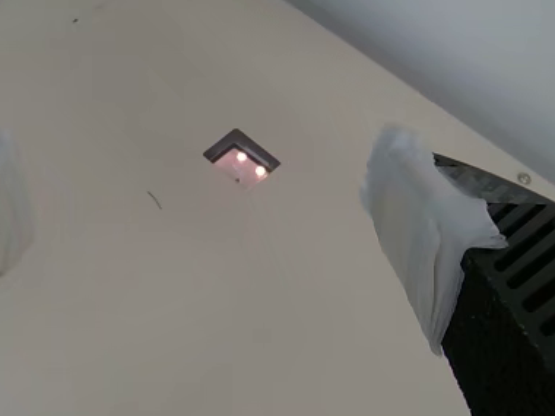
How far away does the spot at pixel [303, 349] sit from the point where this was shot?
That's 48.3 centimeters.
The spot at pixel [157, 219] is how far from the camera?
Estimated at 51.9 centimeters.
Camera-wise, the spot at pixel [545, 159] or the spot at pixel [132, 358], which is closer?
Pretty sure it's the spot at pixel [132, 358].
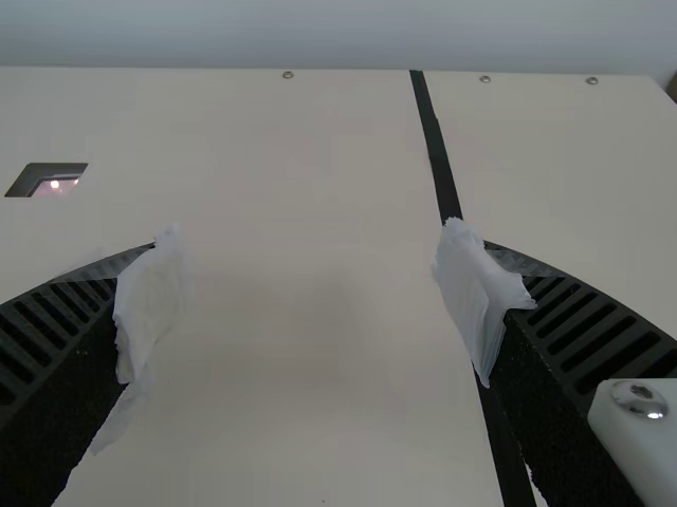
How far away does the spot at pixel [220, 295] sit from the point where this was shot?
That's 32.8 centimeters.
The spot at pixel [204, 284] is how far from the camera?
Estimated at 33.4 centimeters.
Camera-wise, the spot at pixel [241, 184] or the spot at pixel [520, 75], which is closer?
Pretty sure it's the spot at pixel [241, 184].
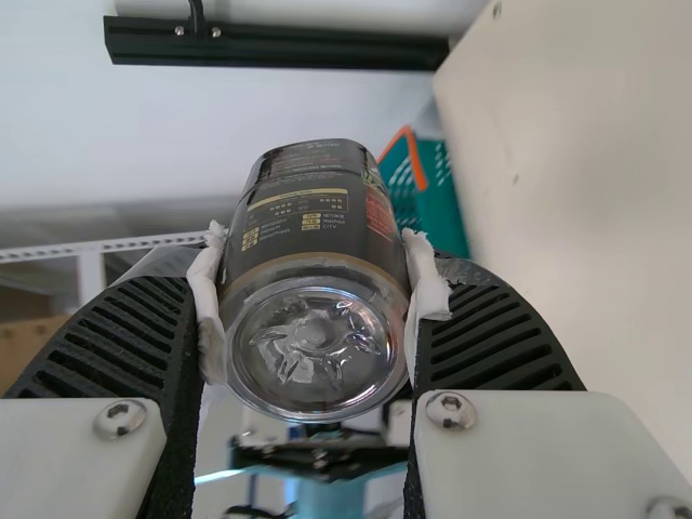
How far away does the spot at pixel [560, 175] sit from the point where this was shot?
That's 45.8 centimeters.
The spot at pixel [10, 94] is how far from the camera?
Estimated at 61.9 centimeters.
Camera-wise, the spot at pixel [558, 191] or the spot at pixel [483, 55], which is closer?
Pretty sure it's the spot at pixel [558, 191].
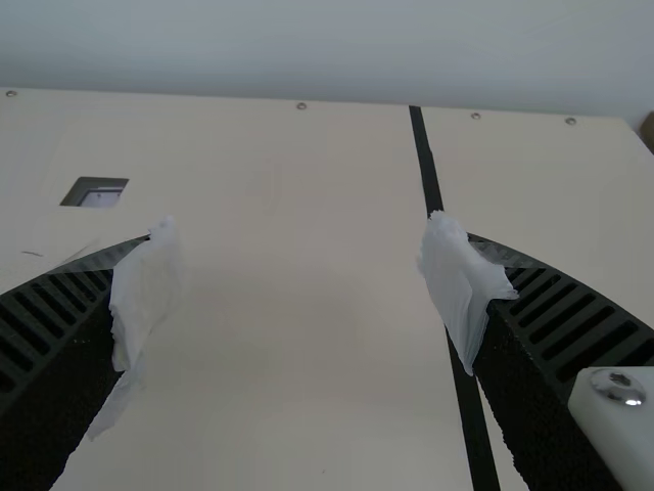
How far away does the spot at pixel [25, 384] sit from the point where this was shot?
That's 6.5 centimeters.
The spot at pixel [227, 165] is how far from the camera?
Estimated at 50.0 centimeters.
Camera-wise, the spot at pixel [498, 73] or the spot at pixel [336, 310], which is closer?
Pretty sure it's the spot at pixel [336, 310].
